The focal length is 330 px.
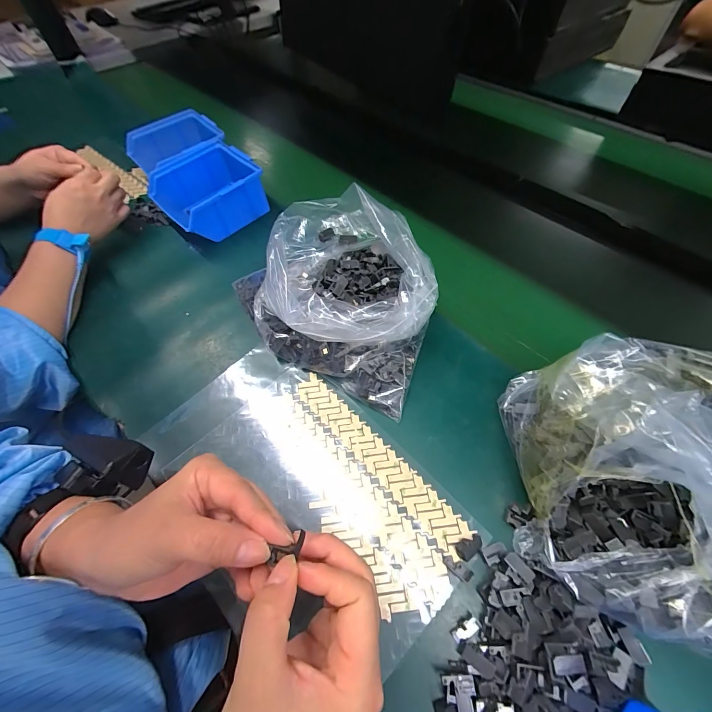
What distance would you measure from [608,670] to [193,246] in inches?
23.77

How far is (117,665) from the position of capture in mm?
206

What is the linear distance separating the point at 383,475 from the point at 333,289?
0.202 meters

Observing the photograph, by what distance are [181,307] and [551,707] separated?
0.503m

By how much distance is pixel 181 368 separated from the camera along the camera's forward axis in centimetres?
37.2

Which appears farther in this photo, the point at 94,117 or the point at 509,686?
the point at 94,117

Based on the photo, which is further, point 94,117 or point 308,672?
point 94,117

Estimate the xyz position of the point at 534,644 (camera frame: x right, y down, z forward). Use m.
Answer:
(0.124, 0.200, 0.227)

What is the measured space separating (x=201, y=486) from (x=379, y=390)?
0.591 feet

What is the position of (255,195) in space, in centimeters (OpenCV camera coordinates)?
(-14.5, -23.1, 46.8)

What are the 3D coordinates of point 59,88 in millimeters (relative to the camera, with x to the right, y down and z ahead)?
(-648, -585, 713)

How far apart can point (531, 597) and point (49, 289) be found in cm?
58.6

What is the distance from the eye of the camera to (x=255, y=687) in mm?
137

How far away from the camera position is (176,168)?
47.9cm

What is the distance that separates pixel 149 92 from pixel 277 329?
2.768 ft

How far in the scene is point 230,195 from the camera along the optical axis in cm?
44.1

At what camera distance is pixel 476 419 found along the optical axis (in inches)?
12.80

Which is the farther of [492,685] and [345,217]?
[345,217]

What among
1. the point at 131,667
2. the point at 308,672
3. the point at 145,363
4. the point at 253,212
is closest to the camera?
the point at 308,672

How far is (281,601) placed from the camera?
15.1 centimetres

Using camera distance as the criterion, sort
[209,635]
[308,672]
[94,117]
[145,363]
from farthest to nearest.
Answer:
[94,117]
[145,363]
[209,635]
[308,672]

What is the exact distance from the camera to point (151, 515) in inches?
7.12

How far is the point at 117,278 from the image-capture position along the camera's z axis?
17.43 inches
